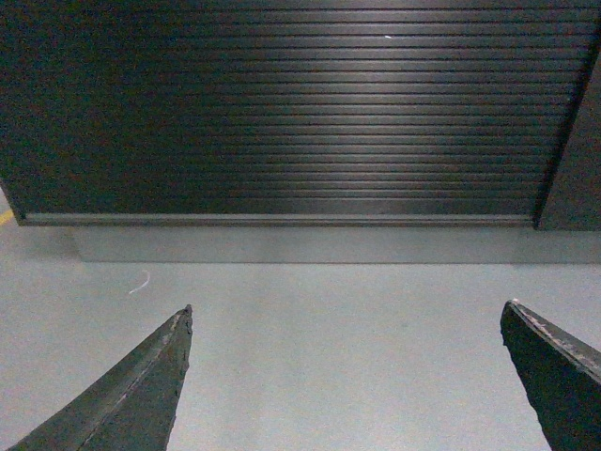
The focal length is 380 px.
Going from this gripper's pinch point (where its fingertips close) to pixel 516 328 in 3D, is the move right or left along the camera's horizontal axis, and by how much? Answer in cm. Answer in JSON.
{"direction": "right", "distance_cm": 4.2}

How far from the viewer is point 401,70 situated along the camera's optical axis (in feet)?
2.60

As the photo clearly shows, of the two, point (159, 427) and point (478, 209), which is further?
point (478, 209)

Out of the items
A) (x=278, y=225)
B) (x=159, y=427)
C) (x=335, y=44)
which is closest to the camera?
(x=159, y=427)

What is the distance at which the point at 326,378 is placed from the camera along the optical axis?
757mm

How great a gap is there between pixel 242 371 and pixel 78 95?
69.0cm

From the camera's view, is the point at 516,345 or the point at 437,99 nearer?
the point at 516,345

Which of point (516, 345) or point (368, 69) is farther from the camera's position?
point (368, 69)

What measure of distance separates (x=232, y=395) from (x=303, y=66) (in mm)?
682

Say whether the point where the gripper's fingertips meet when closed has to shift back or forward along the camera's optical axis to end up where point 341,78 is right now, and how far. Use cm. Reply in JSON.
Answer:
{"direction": "forward", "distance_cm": 70.1}

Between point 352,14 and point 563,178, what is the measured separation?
590mm

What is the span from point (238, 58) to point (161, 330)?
79.9cm

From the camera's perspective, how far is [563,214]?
0.89m

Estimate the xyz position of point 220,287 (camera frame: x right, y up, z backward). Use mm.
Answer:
(-236, -145, -1017)

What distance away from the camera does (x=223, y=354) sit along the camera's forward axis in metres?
0.81

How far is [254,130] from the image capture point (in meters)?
0.85

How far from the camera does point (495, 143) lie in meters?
0.86

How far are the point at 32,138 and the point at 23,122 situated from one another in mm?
37

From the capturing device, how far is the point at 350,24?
0.75 m

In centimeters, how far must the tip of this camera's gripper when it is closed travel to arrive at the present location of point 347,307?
85.6

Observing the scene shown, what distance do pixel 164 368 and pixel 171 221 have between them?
3.153ft

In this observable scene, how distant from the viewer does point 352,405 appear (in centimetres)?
70.7

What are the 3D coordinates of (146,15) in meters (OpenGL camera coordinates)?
(-0.314, 0.424, -0.729)

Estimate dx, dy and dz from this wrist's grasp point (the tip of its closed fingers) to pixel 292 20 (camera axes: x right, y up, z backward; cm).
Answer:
(-3.9, 44.6, -64.4)

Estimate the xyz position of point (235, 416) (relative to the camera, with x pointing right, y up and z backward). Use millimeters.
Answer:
(-132, -336, -687)

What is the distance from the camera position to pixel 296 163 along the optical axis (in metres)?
0.90

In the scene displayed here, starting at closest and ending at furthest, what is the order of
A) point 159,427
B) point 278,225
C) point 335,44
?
point 159,427, point 335,44, point 278,225
